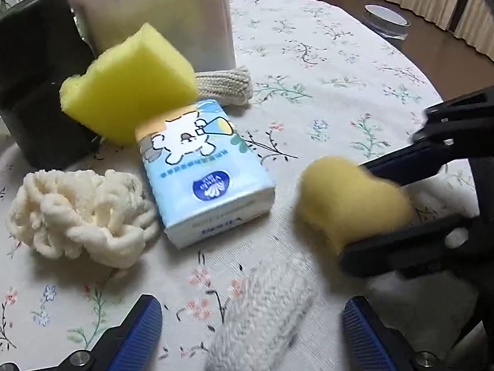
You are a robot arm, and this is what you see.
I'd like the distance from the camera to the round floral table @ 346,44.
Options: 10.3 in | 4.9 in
10.3 in
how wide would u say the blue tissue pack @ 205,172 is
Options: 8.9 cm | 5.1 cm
5.1 cm
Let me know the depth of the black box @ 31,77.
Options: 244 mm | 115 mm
115 mm
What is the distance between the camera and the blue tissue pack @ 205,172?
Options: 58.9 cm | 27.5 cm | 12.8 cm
12.8 cm
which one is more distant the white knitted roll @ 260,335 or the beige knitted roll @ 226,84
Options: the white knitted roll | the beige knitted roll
the beige knitted roll
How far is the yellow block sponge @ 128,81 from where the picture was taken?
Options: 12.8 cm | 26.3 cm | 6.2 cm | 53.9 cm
12.8 cm
